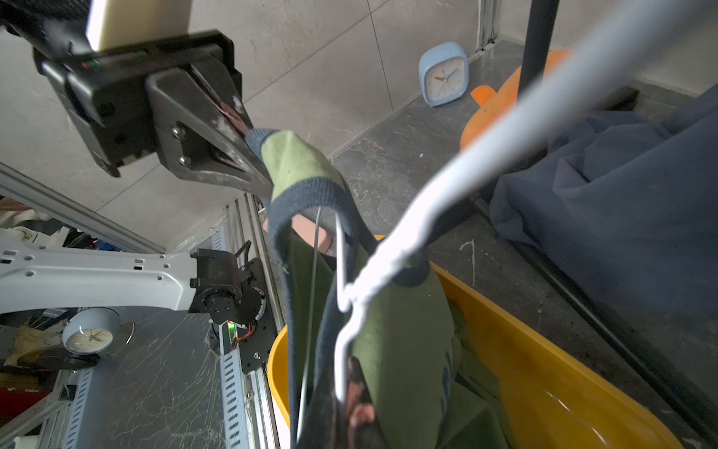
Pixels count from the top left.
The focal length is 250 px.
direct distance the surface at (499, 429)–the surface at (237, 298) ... 353mm
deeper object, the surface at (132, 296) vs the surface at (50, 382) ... the surface at (50, 382)
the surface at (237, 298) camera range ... 391mm
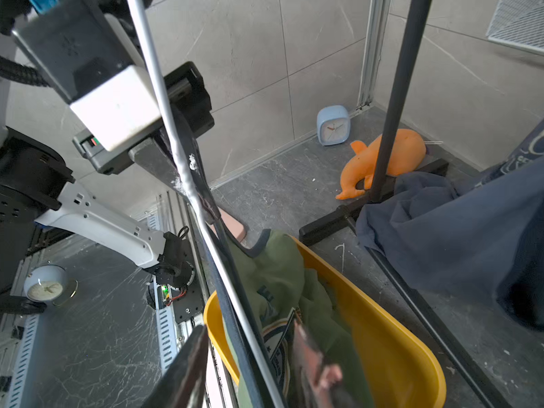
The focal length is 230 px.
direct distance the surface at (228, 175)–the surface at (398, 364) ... 616mm
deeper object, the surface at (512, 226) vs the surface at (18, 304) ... the surface at (18, 304)
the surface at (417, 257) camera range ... 345mm
